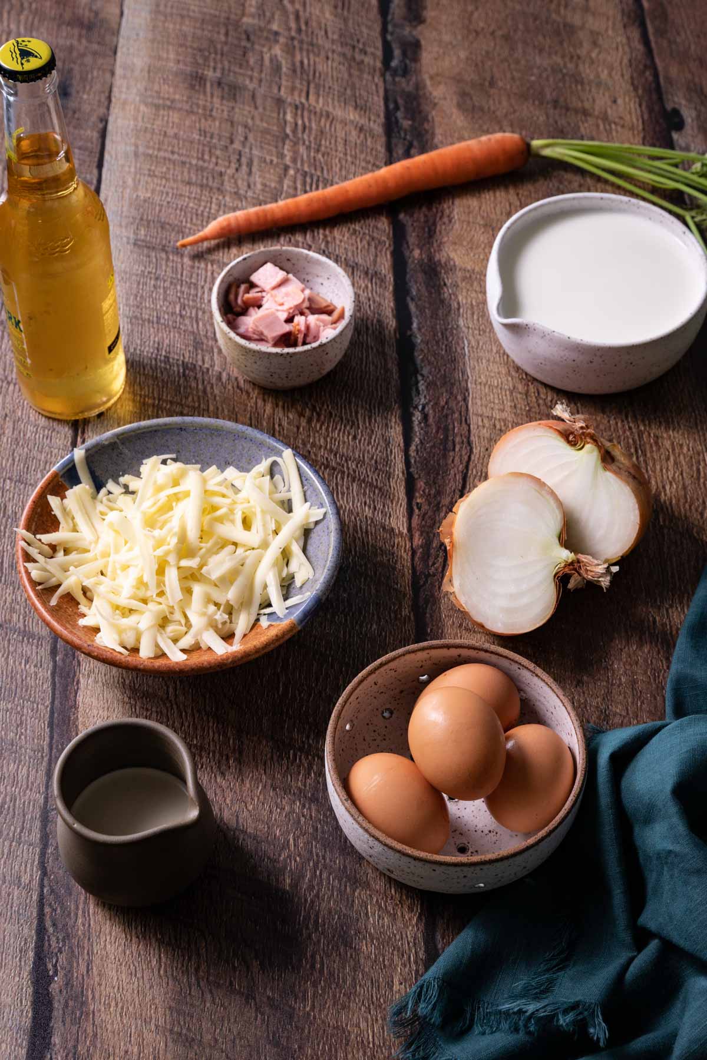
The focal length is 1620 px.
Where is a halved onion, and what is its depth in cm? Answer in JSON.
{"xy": [512, 556], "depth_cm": 79.8}
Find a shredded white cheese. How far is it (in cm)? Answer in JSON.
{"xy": [177, 553], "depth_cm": 77.5}
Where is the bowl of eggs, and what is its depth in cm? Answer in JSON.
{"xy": [453, 765], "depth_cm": 69.6}
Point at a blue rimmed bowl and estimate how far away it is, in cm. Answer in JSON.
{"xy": [200, 451], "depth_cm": 83.9}
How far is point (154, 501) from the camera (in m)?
0.79
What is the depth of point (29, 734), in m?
0.77
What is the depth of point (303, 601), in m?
0.77
